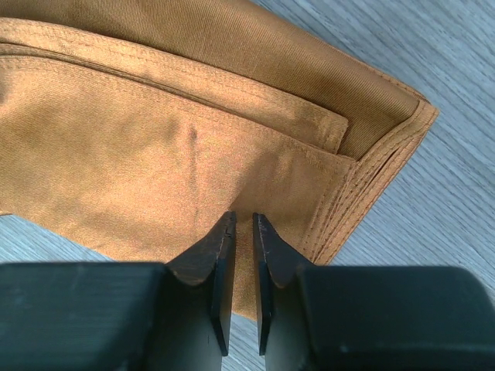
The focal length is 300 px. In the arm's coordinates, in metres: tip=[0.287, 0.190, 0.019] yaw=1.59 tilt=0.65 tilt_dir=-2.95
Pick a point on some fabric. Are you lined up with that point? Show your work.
Fabric: at (155, 116)
Going straight down, the gripper lands at: (243, 221)
Offset right in the image ≈ -0.040 m
Offset up in the image ≈ 0.051 m
Image right, in the arm's axes = (cos(yaw), sin(yaw)) = (cos(1.59), sin(1.59)) = (-0.019, 1.000)
Image up, in the arm's axes = (-sin(yaw), cos(yaw)) = (-1.000, -0.019)
Move = offset right × image right + offset up × image up = -0.040 × (-0.019, 1.000) + 0.051 × (-1.000, -0.019) = (-0.050, -0.041) m
New position = tip + move = (0.287, 0.190) + (-0.050, -0.041) = (0.237, 0.149) m
Distance to move = √((-0.050)² + (-0.041)²) = 0.065 m
Lined up (within 0.02 m)? 0.065 ≥ 0.02, so no
